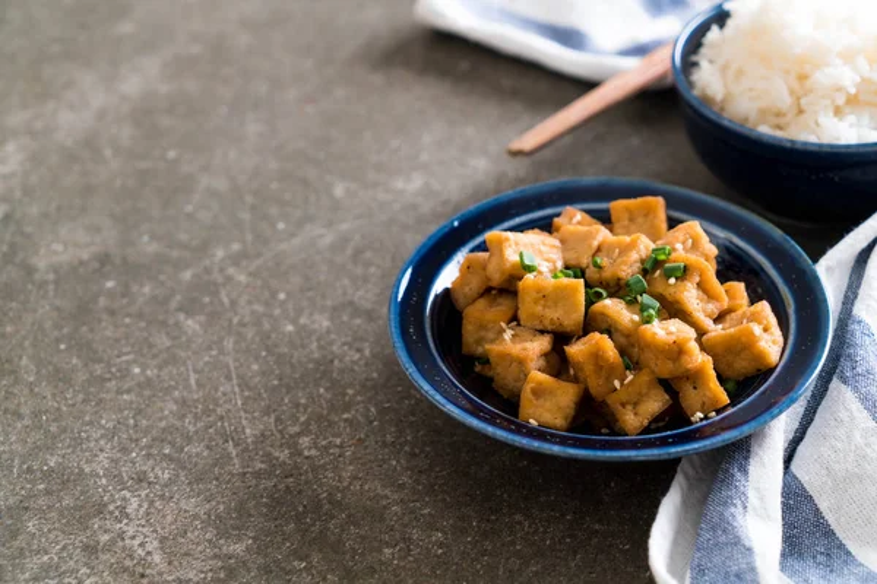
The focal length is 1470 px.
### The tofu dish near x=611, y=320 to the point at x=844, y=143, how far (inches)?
6.2

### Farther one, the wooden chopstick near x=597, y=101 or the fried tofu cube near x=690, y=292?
wooden chopstick

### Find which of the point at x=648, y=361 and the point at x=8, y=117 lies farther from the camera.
point at x=8, y=117

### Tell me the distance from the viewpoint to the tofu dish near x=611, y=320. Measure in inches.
24.5

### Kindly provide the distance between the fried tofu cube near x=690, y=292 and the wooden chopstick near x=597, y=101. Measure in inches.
9.3

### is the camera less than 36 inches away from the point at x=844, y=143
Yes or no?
yes

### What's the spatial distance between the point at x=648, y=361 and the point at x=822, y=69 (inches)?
7.8

